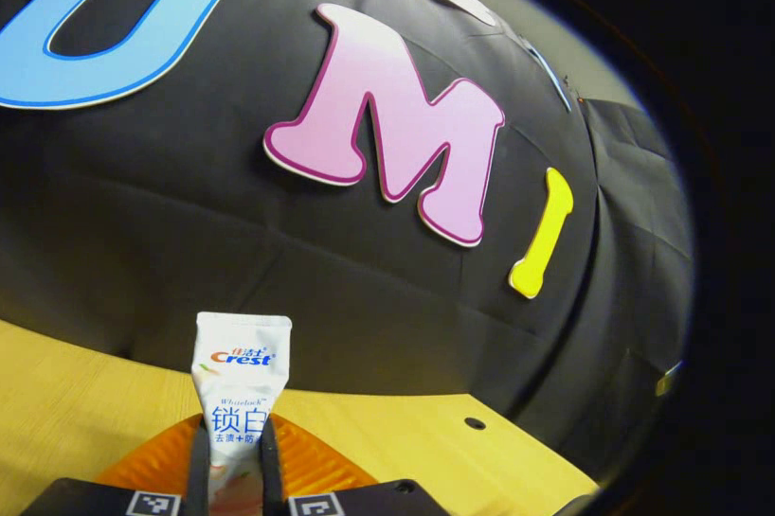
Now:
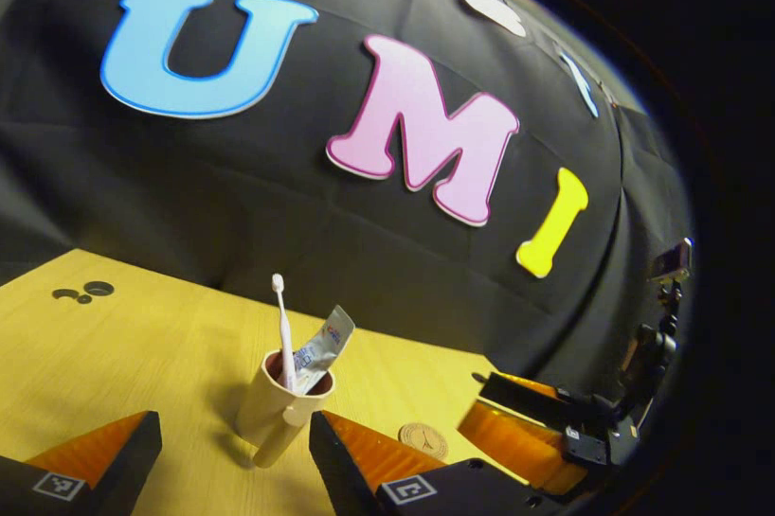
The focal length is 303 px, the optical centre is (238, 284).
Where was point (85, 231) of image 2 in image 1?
out of view
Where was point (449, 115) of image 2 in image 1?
[430, 99]
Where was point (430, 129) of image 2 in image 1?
[409, 116]
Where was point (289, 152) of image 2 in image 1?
[211, 152]
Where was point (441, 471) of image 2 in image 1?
on the gripper
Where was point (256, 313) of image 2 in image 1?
[175, 394]
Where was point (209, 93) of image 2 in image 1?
[94, 73]
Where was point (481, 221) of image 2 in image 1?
[475, 239]
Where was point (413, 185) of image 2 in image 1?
[392, 194]
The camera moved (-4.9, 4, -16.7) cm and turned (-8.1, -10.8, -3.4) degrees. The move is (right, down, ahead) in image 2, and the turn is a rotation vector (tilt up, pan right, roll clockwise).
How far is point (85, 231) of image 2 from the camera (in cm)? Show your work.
Match in image 1: out of view, so can't triangulate
Depth by eye: about 54.3 cm
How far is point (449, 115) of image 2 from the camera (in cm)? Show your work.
Match in image 1: (430, 99)
Lens distortion: too large to triangulate
Depth by eye: about 33.9 cm
